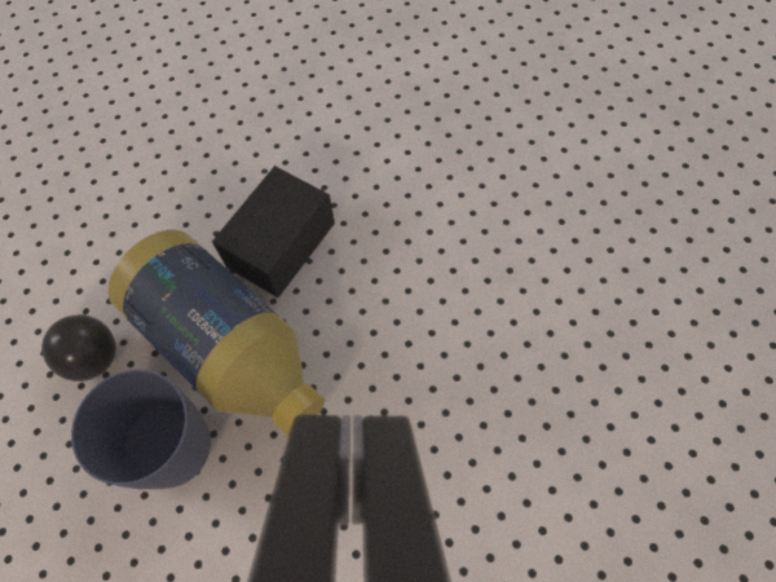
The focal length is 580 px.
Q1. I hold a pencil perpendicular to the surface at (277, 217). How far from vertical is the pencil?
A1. about 0 deg

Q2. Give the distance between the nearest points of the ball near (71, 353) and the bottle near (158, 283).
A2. about 13 mm

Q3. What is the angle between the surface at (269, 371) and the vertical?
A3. about 54 deg

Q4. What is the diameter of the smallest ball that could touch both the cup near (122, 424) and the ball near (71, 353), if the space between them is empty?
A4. about 33 mm

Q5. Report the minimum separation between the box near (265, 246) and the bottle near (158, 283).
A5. about 6 mm

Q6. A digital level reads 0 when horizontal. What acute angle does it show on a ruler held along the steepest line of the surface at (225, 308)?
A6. about 20 deg

